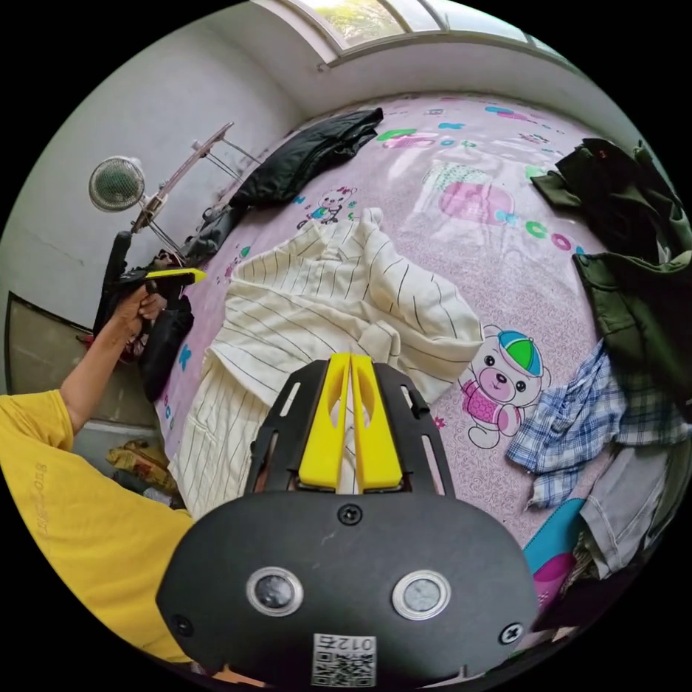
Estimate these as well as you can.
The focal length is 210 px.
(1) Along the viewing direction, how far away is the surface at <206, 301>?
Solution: Around 52.3cm.
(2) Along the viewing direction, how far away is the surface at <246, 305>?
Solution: Around 34.9cm.
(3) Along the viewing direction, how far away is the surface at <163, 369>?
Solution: Around 49.7cm.
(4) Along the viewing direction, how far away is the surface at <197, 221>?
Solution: Around 101.9cm.
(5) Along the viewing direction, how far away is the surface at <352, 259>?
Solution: Around 29.6cm.
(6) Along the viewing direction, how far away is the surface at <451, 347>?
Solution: Around 18.5cm.
